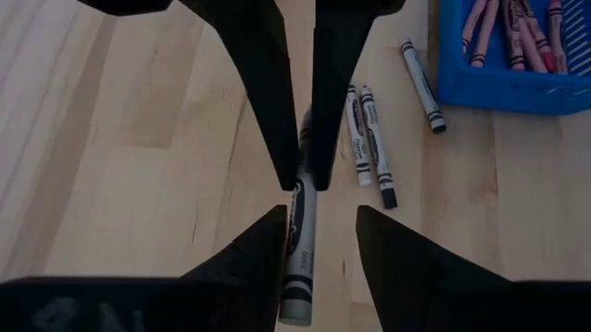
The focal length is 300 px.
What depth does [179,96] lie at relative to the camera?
23.0 cm

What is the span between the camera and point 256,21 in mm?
88

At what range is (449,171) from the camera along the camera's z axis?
0.202 meters

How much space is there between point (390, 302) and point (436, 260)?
21 millimetres

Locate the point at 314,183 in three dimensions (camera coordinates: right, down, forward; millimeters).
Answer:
(6, 5, 102)

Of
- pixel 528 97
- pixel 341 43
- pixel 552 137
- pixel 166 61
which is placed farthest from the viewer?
pixel 166 61

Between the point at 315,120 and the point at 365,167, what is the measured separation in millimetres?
112

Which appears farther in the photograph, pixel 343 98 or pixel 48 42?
pixel 48 42

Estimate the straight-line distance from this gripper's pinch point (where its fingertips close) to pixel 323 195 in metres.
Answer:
0.092

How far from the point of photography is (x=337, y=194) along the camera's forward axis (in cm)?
20.1

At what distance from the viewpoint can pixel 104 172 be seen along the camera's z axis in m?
0.215

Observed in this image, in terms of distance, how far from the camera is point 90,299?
0.035 meters

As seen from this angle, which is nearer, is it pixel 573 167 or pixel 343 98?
pixel 343 98

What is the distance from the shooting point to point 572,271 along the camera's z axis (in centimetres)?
18.0

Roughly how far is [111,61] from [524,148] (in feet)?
1.052

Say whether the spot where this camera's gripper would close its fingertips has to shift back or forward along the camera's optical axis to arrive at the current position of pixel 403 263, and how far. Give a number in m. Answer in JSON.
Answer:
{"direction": "back", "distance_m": 0.038}

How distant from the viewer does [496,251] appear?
0.185 metres

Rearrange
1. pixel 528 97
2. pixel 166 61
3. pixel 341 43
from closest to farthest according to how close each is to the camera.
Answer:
1. pixel 341 43
2. pixel 528 97
3. pixel 166 61

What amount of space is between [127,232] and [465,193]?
22.8cm

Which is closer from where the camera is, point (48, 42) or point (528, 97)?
point (528, 97)

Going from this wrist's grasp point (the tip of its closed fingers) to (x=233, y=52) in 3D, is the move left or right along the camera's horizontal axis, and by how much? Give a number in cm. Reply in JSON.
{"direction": "left", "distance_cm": 3.0}

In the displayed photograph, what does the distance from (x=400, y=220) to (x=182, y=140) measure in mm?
163

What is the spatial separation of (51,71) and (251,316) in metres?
0.292

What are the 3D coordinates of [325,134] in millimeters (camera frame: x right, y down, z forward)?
(9, -11, 97)

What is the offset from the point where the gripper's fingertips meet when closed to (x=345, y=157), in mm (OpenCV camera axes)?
(23, -27, 99)

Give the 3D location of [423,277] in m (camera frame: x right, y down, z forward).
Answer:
(0.027, 0.023, 0.063)

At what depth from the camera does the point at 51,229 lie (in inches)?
8.04
